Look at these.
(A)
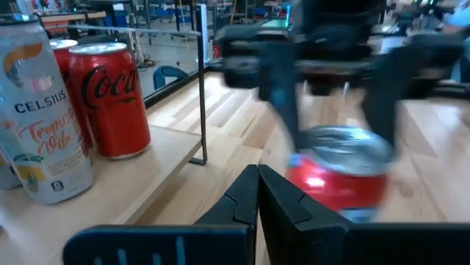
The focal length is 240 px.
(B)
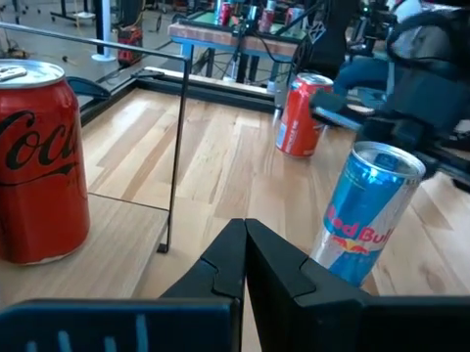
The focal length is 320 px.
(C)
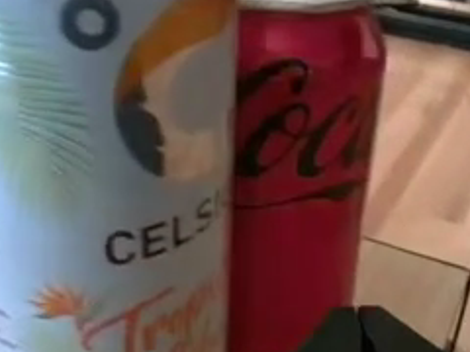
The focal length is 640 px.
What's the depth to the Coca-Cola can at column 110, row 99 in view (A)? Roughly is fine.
Approximately 24 cm.
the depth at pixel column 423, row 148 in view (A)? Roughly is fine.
39 cm from the camera.
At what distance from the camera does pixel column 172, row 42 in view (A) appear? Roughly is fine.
541 cm or so.
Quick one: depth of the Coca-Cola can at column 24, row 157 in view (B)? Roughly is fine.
Looks like 16 cm.
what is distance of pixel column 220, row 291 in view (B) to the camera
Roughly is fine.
6 cm, roughly.
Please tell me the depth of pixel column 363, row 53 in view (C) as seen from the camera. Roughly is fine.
I'd estimate 16 cm.
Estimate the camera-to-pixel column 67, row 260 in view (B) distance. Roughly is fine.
Pixel column 67, row 260 in view (B) sits about 22 cm away.
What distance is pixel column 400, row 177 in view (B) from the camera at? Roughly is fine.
That's 22 cm.
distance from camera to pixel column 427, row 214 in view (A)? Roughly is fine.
About 27 cm from the camera.
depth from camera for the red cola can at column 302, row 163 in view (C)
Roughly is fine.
Approximately 17 cm.
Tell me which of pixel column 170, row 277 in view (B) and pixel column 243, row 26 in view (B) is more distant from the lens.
Pixel column 243, row 26 in view (B) is more distant.
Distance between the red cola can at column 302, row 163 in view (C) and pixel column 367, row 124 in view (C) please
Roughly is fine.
Around 2 cm, point to point.
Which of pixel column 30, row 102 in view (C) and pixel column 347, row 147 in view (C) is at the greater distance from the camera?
That would be pixel column 347, row 147 in view (C).
